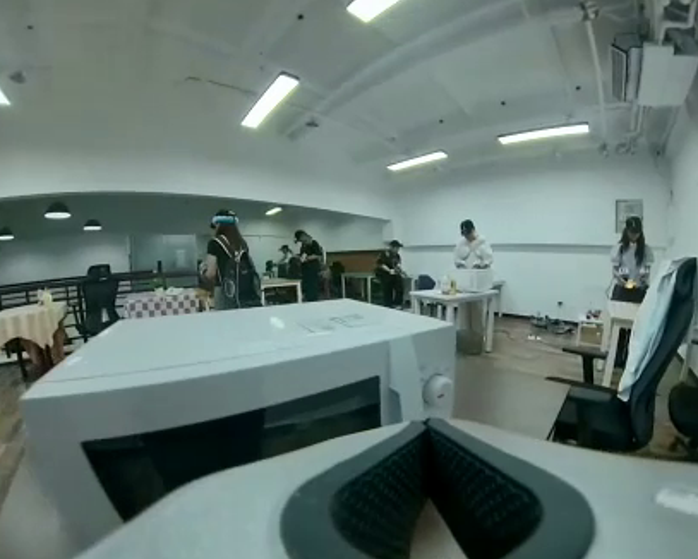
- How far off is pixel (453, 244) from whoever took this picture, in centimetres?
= 494.0
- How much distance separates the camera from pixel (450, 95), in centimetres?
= 299.9
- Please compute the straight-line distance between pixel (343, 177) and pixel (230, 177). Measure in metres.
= 2.188
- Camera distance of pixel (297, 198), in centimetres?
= 488.4
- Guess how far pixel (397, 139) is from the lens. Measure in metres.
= 4.461
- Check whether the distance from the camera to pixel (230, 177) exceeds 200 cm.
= Yep
